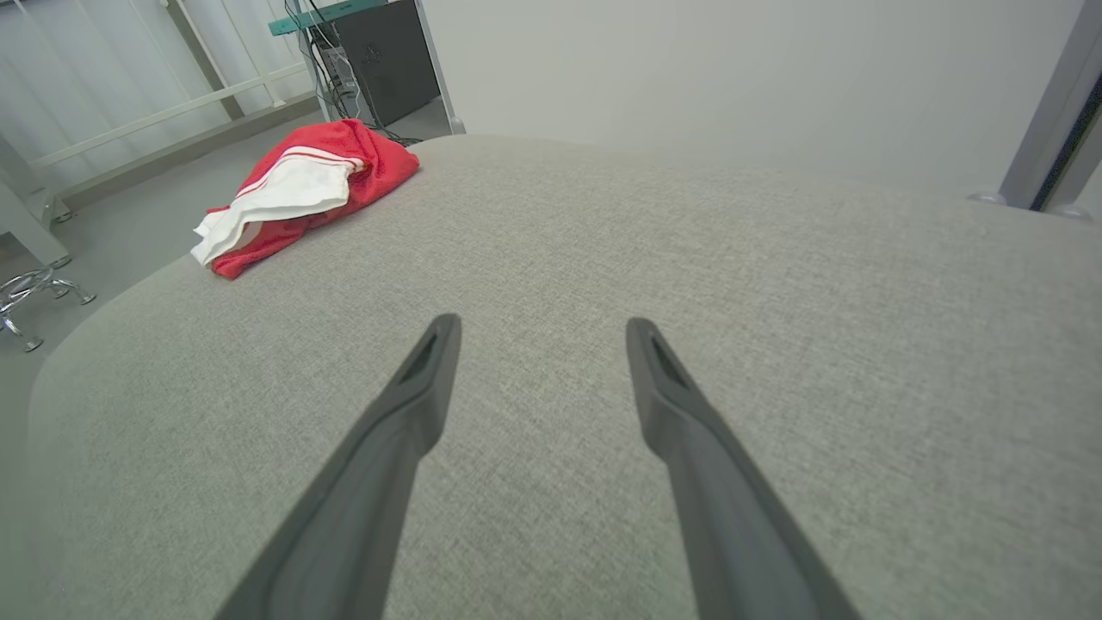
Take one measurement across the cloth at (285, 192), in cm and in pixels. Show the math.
Real size ≈ 17.4 cm
Edges: (203, 238), (385, 137)
Size in pixels = sqrt((385 - 203)^2 + (238 - 137)^2) = 208 px
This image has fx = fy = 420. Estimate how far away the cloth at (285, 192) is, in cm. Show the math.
Depth = focal length * real size / size in pixels = 420 * 17.4 / 208 = 35.1 cm
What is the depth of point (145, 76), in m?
2.055
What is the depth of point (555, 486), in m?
0.142
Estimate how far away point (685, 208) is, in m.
0.271
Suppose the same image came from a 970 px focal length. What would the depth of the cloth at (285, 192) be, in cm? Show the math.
Depth = focal length * real size / size in pixels = 970 * 17.4 / 208 = 81.1 cm
